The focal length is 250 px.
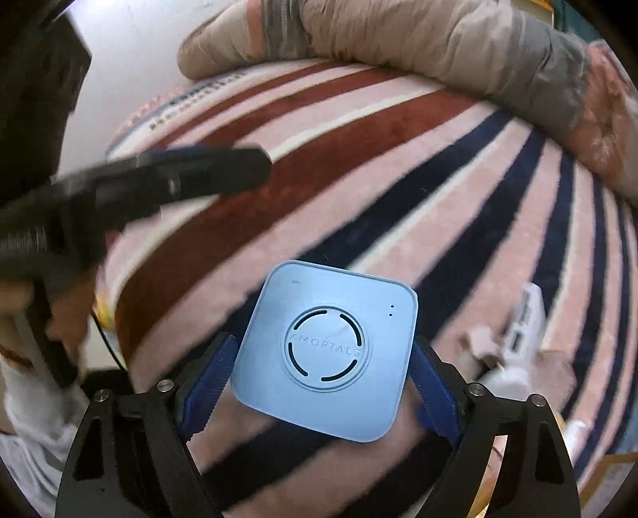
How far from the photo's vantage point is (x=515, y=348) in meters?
0.09

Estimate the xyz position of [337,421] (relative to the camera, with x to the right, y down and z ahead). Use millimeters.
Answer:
(9, 66, 94)

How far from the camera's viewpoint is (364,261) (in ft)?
0.52

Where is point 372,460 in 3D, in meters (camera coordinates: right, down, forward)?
(0.029, 0.100, 0.100)

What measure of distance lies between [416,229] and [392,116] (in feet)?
0.62

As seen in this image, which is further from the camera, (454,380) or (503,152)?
(503,152)

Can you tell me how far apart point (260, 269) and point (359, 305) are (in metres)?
0.08

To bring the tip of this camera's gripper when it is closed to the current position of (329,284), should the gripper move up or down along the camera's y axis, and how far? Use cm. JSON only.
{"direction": "up", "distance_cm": 3.0}

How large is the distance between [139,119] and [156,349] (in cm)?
70.7

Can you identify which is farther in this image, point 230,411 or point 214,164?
point 230,411

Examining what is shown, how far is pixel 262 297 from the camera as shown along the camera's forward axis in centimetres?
12.5

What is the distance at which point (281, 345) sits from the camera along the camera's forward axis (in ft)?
0.37

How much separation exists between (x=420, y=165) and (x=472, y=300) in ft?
0.45

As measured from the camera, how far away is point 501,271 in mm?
141

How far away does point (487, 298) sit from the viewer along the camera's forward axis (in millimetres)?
135

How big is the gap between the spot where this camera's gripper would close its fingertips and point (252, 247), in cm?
8.6

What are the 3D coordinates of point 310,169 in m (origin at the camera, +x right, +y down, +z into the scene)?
(-0.008, -0.094, 0.210)

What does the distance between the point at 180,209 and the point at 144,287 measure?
8.4 centimetres

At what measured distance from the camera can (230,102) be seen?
34.1 centimetres

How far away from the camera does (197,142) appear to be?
10.89 inches

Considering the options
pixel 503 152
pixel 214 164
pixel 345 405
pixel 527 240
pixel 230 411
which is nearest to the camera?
pixel 214 164

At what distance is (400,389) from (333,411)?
3.1 centimetres

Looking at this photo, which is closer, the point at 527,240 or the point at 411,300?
the point at 411,300

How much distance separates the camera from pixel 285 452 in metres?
0.11

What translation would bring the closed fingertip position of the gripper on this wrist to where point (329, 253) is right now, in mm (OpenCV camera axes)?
(6, -49, 36)

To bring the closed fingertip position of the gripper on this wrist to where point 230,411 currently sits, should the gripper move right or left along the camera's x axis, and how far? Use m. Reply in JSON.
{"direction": "left", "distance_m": 0.053}

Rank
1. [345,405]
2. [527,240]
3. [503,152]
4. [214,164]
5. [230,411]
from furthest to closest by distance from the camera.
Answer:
[503,152] → [527,240] → [230,411] → [345,405] → [214,164]
